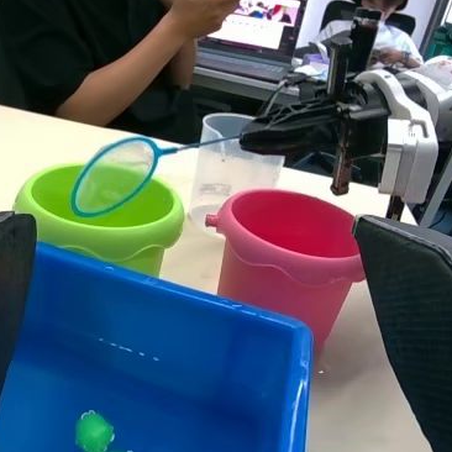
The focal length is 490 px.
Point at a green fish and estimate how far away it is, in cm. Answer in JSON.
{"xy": [93, 430], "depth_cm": 25.0}
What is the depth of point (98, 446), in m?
0.25
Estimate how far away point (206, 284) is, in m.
0.43
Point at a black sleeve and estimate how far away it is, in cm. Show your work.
Position in the image: (47, 53)
Edges: (5, 53), (73, 22)
Apparent size = √((73 - 5)² + (53 - 22)²) = 75 px
Physical size ≈ 14.1 cm
Distance from the camera = focal length × physical size / apparent size = 490 × 14.1 / 75 = 92.1 cm
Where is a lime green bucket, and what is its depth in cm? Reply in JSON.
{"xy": [131, 236], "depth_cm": 32.3}
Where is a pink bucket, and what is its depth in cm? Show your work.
Position in the image: (290, 263)
Edges: (216, 215), (348, 291)
Apparent size = √((348 - 216)² + (291 - 215)²) = 152 px
Physical size ≈ 10.5 cm
Distance from the camera = focal length × physical size / apparent size = 490 × 10.5 / 152 = 33.8 cm
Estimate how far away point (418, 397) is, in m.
0.08
